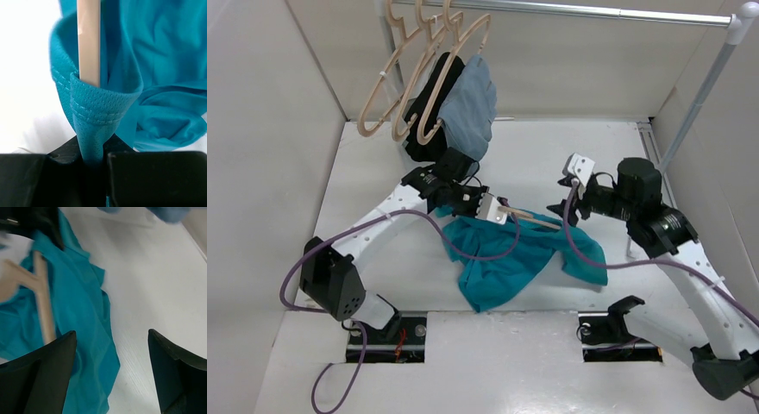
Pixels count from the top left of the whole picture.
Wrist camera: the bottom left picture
- How far away does the spot at pixel (206,312) sit from the point where this was shot?
- 0.496 m
- How far would I have to move to get from the spot at pixel (172,244) to the spot at pixel (130,352) in a straight line?
- 0.385 m
- how far away is the spot at pixel (200,335) from the camera in this shot
- 0.470 m
- Estimate the true distance between the spot at pixel (78,219) and the spot at pixel (206,312).
- 0.478 m
- Verify: the spot at pixel (172,244) has smaller depth from the camera than the spot at pixel (194,325). Yes or no?
- no
